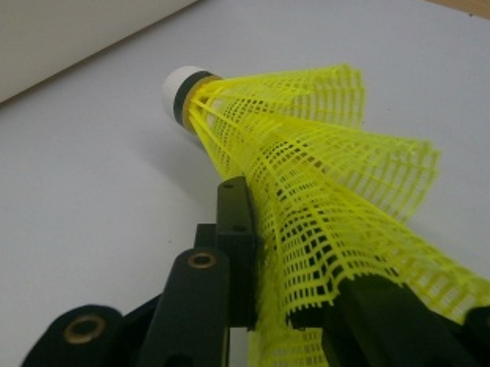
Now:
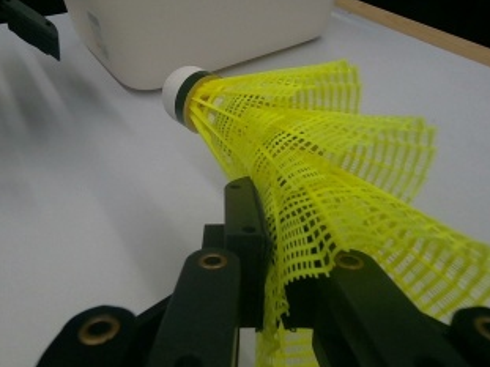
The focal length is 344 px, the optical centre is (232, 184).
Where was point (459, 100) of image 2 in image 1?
[415, 65]
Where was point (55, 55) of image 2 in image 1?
out of view
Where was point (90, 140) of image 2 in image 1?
out of view
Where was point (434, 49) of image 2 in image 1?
out of view
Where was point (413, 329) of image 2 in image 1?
on the gripper
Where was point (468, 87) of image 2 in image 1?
[424, 42]
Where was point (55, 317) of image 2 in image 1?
out of view
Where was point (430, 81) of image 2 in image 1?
[373, 40]
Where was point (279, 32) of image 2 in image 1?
out of view
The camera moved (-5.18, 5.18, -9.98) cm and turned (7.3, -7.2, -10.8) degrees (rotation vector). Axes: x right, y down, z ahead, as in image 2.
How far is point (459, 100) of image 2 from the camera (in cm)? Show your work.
In image 1: (415, 65)
Lens distortion: small
With the camera's turn undone = (415, 65) rotated by (-7.3, 7.2, 10.8) degrees = (484, 146)
Disparity in y = 146 - 100 = 46 px
Pixels from centre = 146 - 184 = -38 px
Depth = (focal length * move down - pixels from centre * move ahead) / disparity = (344 * 5.18 - (-38) * (-9.98)) / 46 = (1781.92 - 379.24) / 46 = 1402.68 / 46 = 30.5 cm
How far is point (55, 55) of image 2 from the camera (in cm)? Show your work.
In image 1: out of view, so can't triangulate
Estimated depth ≈ 24.1 cm
